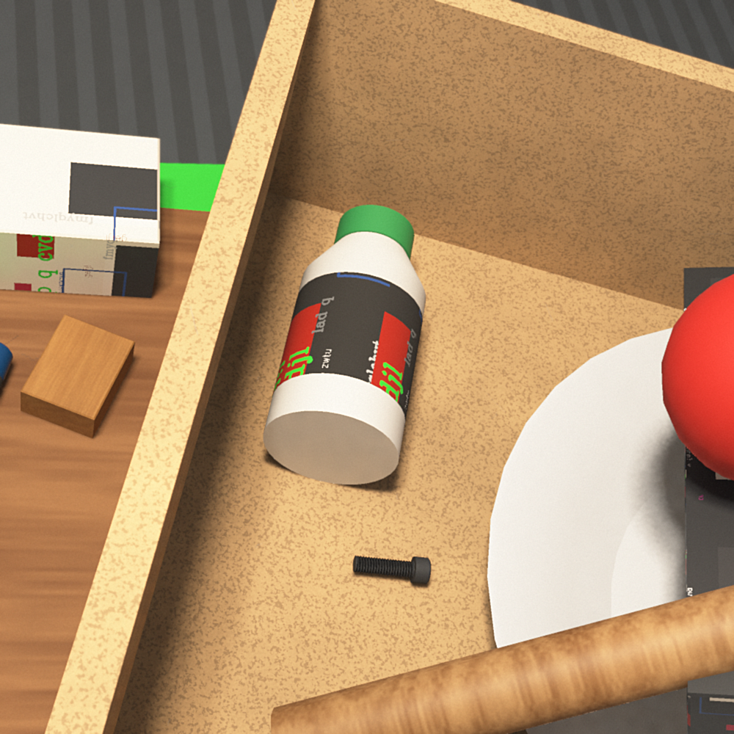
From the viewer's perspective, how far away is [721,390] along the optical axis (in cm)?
34.6

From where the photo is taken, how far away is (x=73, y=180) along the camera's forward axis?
0.442m

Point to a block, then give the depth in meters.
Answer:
(77, 376), 0.424 meters

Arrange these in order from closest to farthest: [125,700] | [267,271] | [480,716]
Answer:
[480,716]
[125,700]
[267,271]

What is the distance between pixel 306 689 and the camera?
396mm

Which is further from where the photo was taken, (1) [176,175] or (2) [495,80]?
(1) [176,175]

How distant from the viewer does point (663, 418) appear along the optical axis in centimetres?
47.4

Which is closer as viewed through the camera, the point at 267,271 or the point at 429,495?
the point at 429,495

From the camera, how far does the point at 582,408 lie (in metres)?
0.457

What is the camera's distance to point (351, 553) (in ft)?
1.395

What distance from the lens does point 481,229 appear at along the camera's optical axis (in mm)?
501

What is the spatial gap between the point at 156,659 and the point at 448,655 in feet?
0.320

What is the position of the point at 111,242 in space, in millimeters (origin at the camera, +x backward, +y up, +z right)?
(-434, 44, -91)

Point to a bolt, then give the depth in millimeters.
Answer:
(395, 567), 419 millimeters

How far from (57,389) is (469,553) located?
155 mm

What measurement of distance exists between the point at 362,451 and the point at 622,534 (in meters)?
0.107

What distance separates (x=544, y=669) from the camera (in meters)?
0.353

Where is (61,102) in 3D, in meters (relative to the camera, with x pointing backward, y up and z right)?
(-1.653, 0.358, -0.414)

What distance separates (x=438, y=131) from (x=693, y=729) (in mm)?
230
